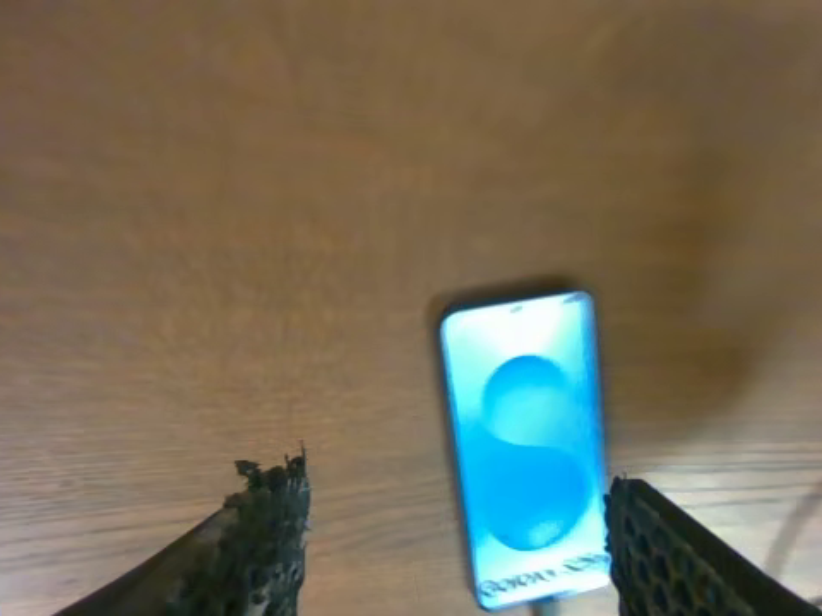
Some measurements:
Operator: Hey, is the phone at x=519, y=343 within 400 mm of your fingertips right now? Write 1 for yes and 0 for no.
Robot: 1
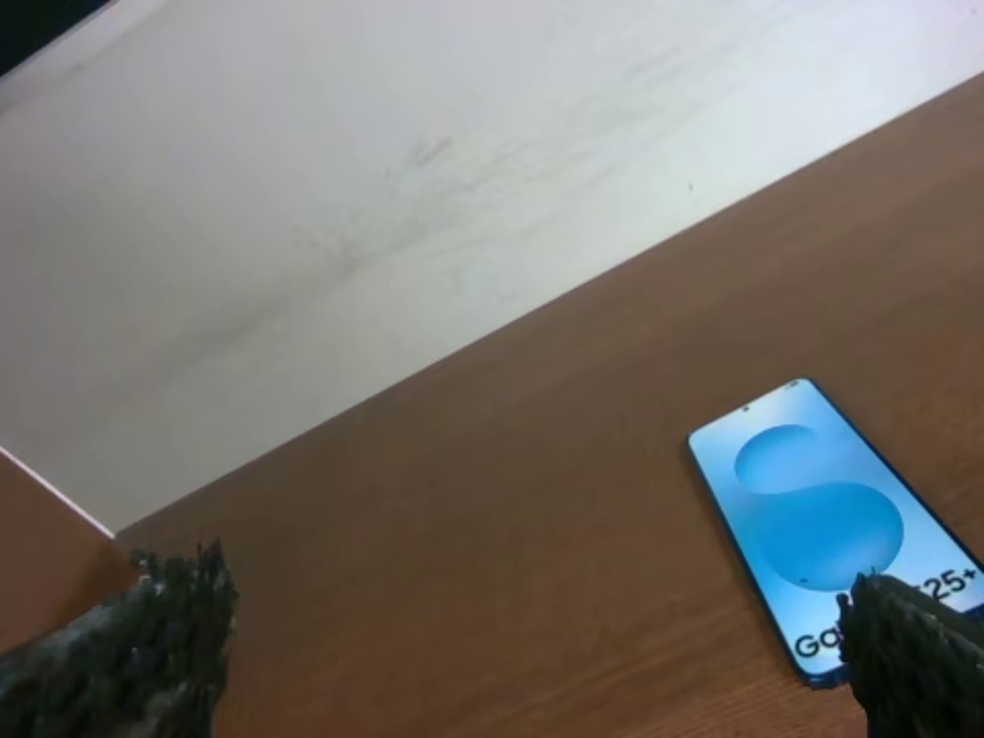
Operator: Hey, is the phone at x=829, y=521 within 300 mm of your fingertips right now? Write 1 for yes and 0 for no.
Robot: 1
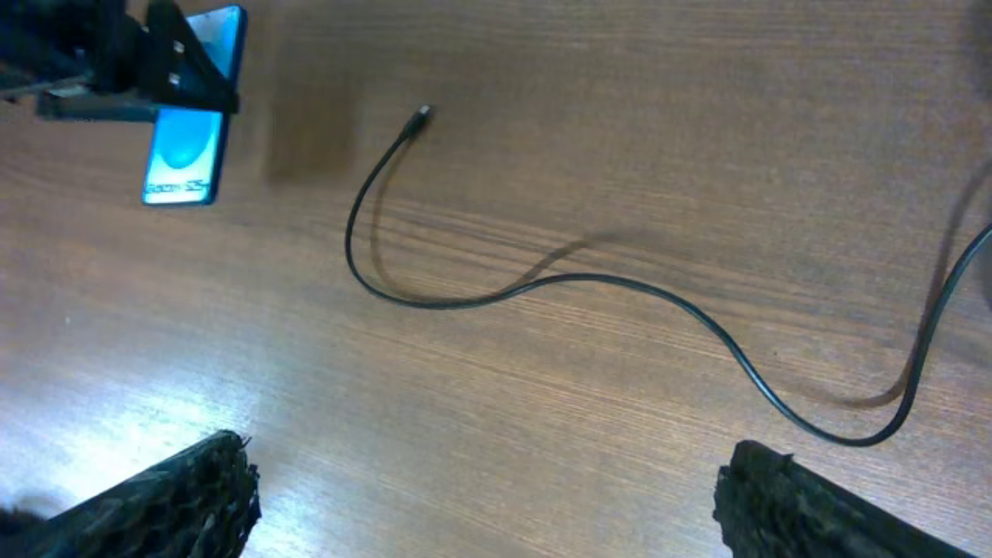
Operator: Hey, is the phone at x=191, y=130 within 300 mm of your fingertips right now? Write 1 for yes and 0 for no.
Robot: 0
